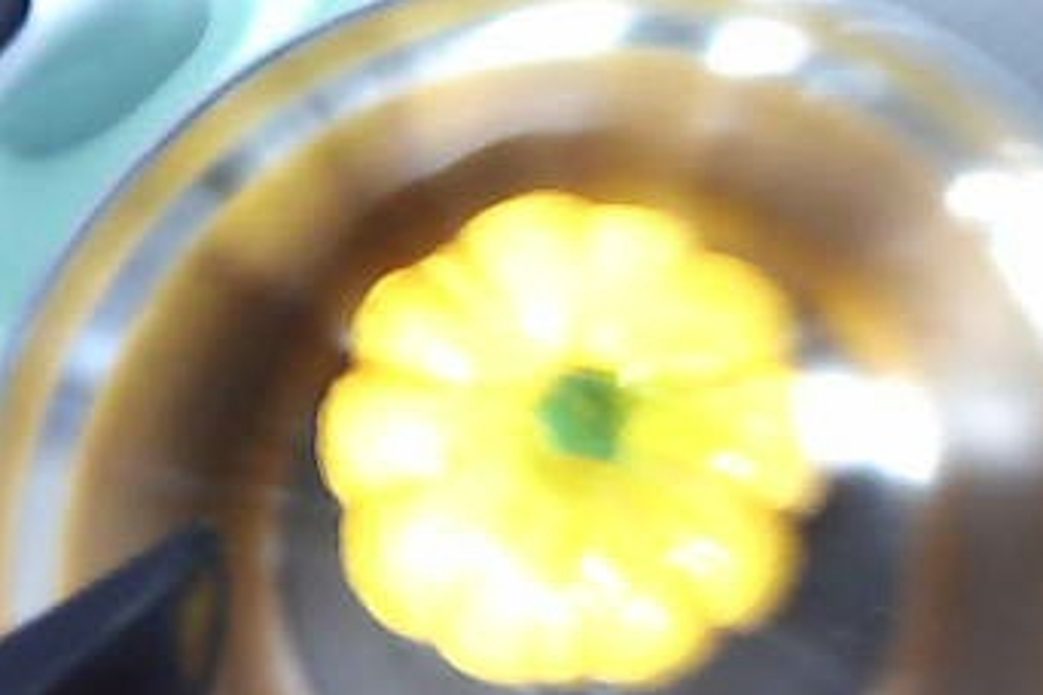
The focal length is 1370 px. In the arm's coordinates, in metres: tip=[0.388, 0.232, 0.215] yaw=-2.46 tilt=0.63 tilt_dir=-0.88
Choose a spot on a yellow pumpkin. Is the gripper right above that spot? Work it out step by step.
Yellow pumpkin: at (565, 434)
Going straight down, the gripper lands at: (658, 578)
Gap right in the picture ≈ -0.013 m
Gap up in the picture ≈ 0.020 m
Picture right, in the arm's axes = (cos(yaw), sin(yaw)) = (cos(-2.46), sin(-2.46)) = (-0.777, -0.630)
Picture up, in the arm's axes = (-sin(yaw), cos(yaw)) = (0.630, -0.777)
Move = gap right · picture right + gap up · picture up = -0.013 · (-0.777, -0.630) + 0.020 · (0.630, -0.777) = (0.023, -0.007) m
Target = tip + move = (0.388, 0.232) + (0.023, -0.007) = (0.411, 0.225) m
Length of the move = √(0.023² + (-0.007)²) = 0.024 m
Lined up (within 0.02 m)? 0.024 ≥ 0.02, so no
